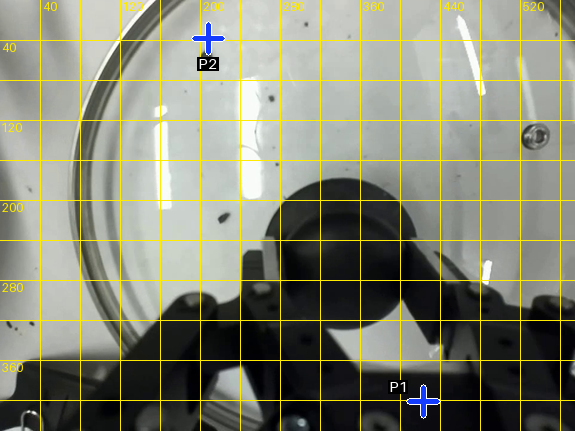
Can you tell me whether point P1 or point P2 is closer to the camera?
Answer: Point P1
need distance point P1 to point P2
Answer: About 17.7 cm
